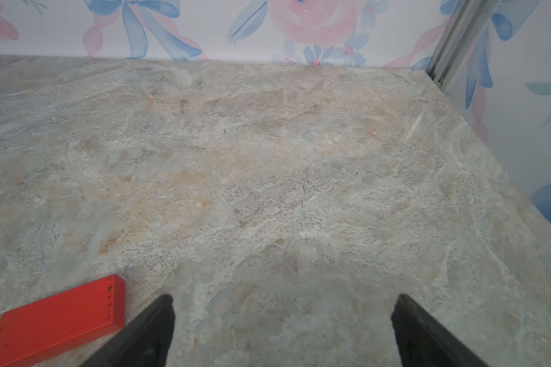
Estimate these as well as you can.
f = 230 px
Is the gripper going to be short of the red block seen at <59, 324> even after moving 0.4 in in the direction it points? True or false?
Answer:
True.
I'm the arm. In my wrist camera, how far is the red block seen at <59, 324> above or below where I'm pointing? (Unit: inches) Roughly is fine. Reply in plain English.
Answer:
About 2 in down.
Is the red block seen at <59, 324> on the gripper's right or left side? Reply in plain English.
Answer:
I'd say left.
